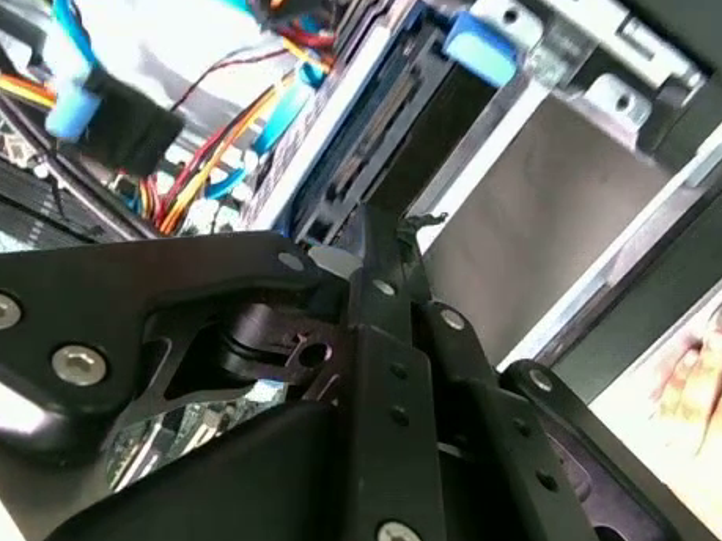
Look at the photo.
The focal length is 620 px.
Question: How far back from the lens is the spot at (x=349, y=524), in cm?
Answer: About 6.3 cm.

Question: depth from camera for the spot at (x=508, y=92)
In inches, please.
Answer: About 6.2 in.

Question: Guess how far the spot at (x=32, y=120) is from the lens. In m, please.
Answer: About 0.219 m.

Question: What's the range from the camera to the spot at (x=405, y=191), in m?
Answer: About 0.166 m.

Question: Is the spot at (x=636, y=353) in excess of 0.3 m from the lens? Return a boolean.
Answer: False

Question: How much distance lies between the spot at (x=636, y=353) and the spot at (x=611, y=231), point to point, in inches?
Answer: About 1.6 in.

